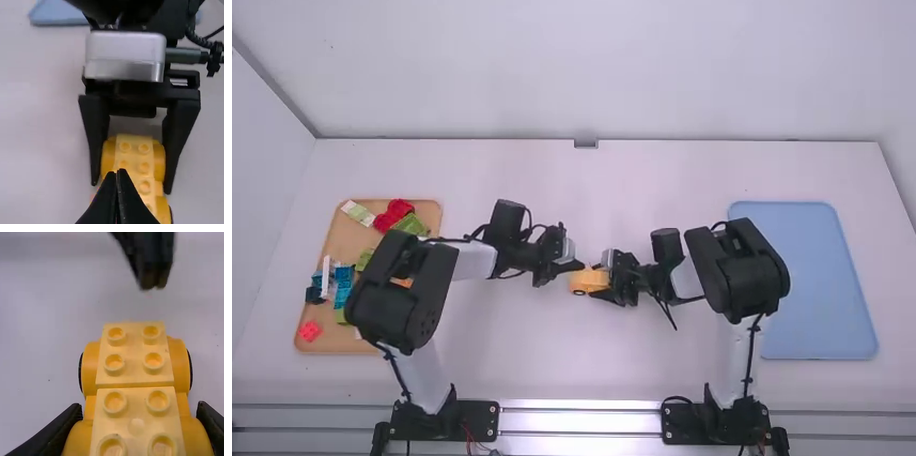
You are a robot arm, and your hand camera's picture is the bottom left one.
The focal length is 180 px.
am I lined up on the studded yellow car near (x=132, y=358) to within 20mm
A: No
B: Yes
A
